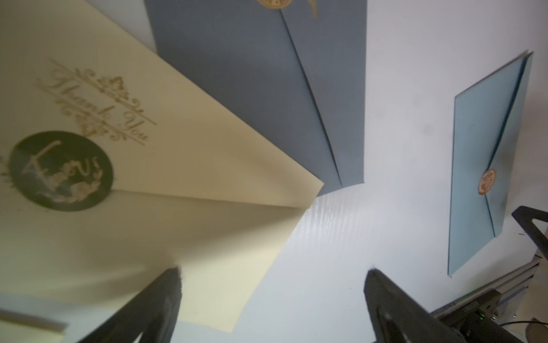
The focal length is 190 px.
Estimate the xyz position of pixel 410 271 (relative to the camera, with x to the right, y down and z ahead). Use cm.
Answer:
(14.7, 10.0, 20.4)

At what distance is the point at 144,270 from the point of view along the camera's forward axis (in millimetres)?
100

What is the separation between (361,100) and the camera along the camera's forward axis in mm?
123

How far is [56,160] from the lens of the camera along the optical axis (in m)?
0.074

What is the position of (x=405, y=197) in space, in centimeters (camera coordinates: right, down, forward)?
(11.6, 2.2, 16.7)

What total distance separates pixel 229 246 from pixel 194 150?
0.058 meters

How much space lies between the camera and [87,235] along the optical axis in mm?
86

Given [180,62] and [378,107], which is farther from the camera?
[378,107]

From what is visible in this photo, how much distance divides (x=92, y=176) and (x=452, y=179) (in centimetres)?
27.7

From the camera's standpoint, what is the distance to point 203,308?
0.121m

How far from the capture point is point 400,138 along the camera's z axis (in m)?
0.145

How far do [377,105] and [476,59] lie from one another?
0.356ft

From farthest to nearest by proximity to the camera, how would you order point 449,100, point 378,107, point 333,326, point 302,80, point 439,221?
point 439,221 > point 333,326 > point 449,100 > point 378,107 > point 302,80

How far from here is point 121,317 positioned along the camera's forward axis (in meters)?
0.064

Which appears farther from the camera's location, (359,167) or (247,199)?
(359,167)

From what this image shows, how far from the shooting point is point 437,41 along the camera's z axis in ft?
0.442

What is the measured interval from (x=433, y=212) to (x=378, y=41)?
165mm

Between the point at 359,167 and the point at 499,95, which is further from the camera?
the point at 499,95

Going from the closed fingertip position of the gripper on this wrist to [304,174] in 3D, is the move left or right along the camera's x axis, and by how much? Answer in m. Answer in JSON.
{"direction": "right", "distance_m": 0.020}

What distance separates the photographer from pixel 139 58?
7.9cm

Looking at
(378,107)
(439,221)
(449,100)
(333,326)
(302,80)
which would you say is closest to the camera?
(302,80)

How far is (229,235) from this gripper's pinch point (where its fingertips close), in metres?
0.035

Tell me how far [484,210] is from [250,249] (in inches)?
11.73

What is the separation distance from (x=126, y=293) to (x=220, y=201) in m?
0.066

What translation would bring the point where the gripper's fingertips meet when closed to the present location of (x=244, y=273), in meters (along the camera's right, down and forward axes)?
(-0.019, 0.012, 0.030)

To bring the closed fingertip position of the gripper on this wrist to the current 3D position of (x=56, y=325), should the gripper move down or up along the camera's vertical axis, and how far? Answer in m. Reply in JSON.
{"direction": "down", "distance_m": 0.020}

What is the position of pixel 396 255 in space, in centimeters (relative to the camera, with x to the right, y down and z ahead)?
(12.0, 7.7, 18.6)
